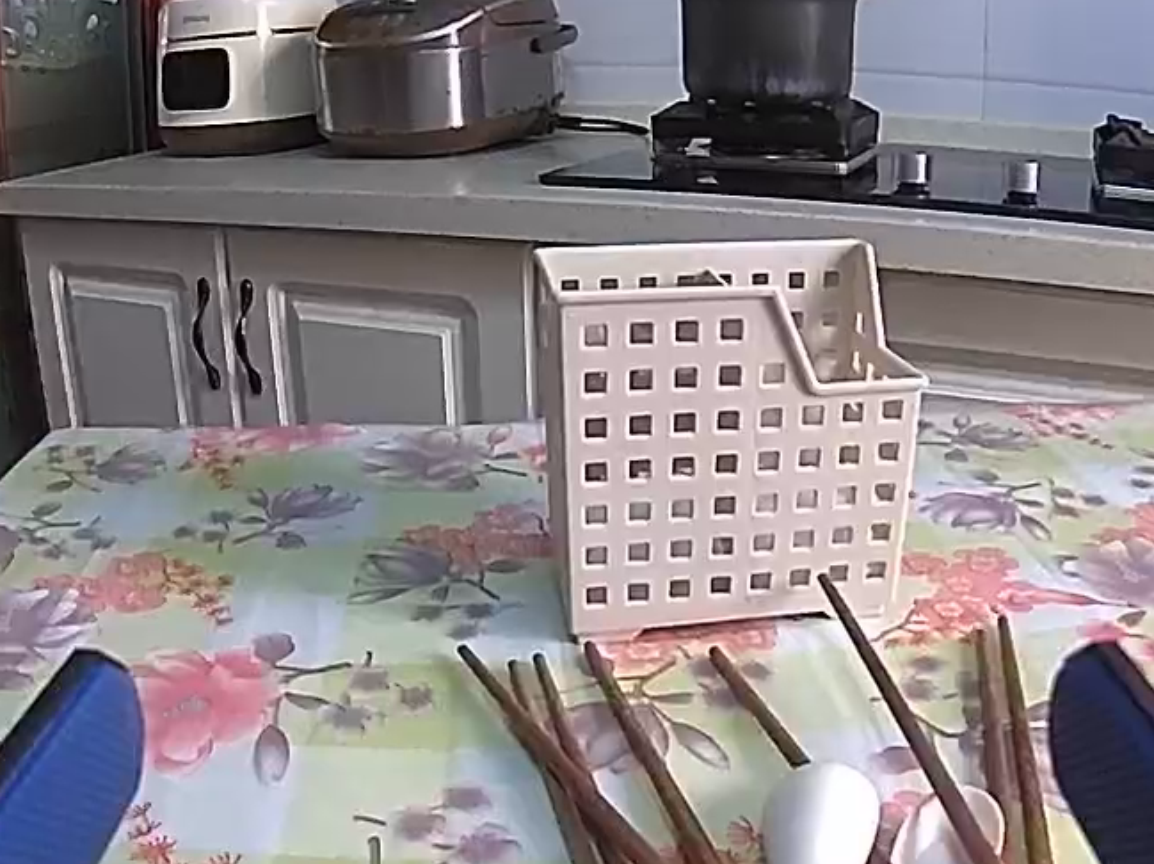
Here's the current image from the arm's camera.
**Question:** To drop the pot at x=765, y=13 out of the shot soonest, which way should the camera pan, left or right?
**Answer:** Left

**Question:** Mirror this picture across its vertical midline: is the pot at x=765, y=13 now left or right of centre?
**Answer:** Left

